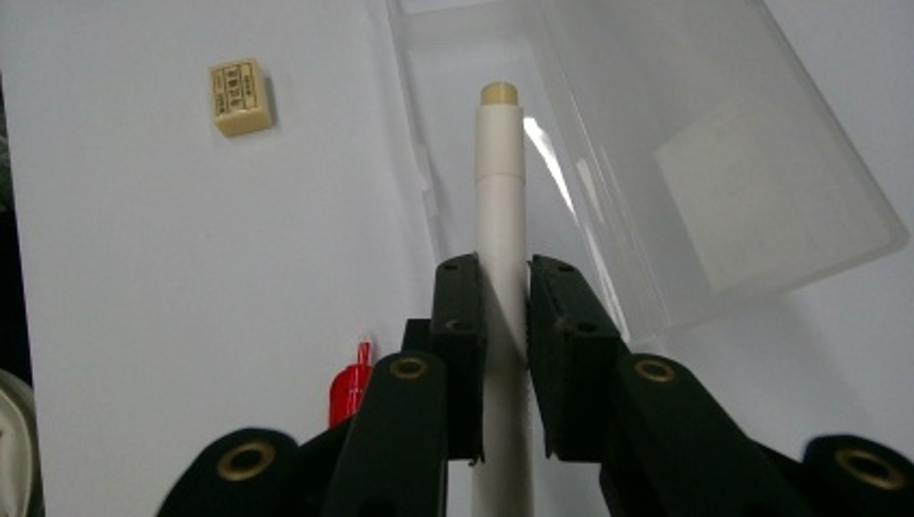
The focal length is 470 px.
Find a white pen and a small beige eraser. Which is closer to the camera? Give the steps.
White pen: at (501, 216), depth ~ 9.1 cm
Small beige eraser: at (240, 98), depth ~ 20.9 cm
Comparison: 9.1 < 20.9
Closer: white pen
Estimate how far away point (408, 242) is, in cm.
19.5
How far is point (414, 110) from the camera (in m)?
0.221
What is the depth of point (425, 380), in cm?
6.6
